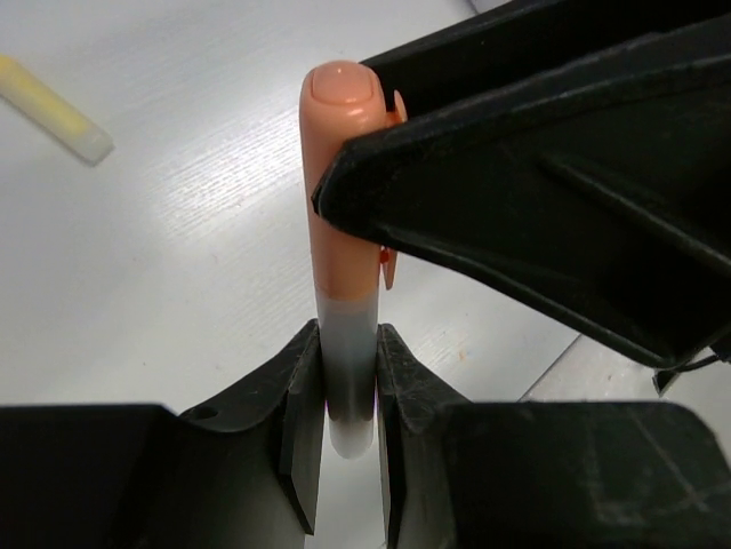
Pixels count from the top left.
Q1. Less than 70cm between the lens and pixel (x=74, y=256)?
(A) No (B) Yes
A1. B

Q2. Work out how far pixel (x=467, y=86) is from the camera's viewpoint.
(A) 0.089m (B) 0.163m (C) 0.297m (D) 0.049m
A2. A

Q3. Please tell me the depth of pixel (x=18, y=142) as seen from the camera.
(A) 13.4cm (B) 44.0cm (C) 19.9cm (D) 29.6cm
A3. D

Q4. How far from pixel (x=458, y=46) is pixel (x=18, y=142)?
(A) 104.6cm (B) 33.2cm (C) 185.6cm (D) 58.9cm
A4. B

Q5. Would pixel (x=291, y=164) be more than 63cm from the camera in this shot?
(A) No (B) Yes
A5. A

